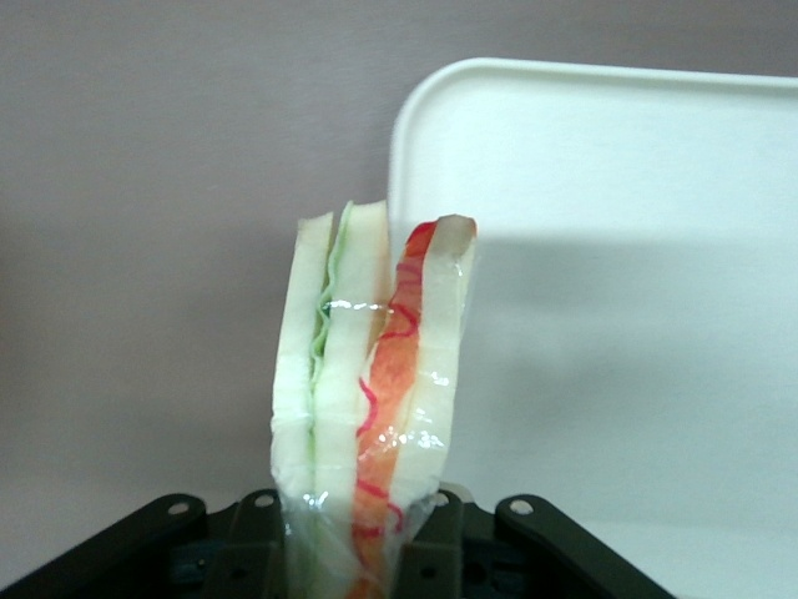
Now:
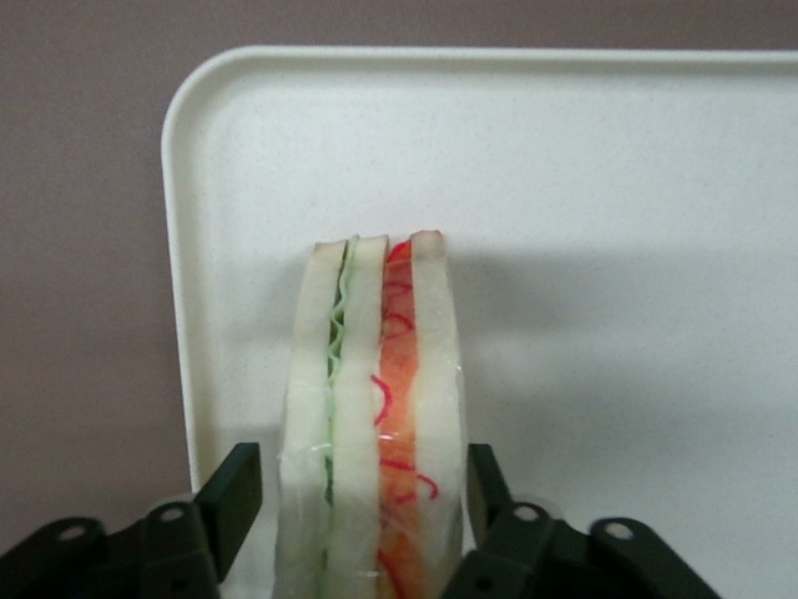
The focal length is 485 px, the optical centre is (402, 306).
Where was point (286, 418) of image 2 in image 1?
moved
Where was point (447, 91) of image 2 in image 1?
[632, 106]
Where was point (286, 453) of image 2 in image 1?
moved
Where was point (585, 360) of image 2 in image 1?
[713, 339]
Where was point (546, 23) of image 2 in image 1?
[729, 51]
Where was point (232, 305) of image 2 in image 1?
hidden
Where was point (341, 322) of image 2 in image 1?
moved
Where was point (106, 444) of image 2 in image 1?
hidden
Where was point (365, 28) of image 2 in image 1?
[571, 47]
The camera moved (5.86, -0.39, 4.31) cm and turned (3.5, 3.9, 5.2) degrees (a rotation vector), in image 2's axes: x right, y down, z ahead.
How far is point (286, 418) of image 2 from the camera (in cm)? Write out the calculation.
Match in image 1: it moved, so can't triangulate
Estimated depth ≈ 13.1 cm
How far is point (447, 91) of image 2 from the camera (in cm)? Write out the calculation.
Match in image 1: (632, 106)
Lens distortion: small
Without the rotation = (632, 106) rotated by (-3.5, -3.9, -5.2) degrees = (571, 127)
Shift in x = 571 - 447 = 124 px
Pixels from centre = 571 - 402 = 169 px
Depth = (focal length × move right - pixels from centre × move ahead) / shift = (485 × 5.86 - 169 × 4.31) / 124 = (2842.1 - 728.39) / 124 = 2113.71 / 124 = 17.0 cm
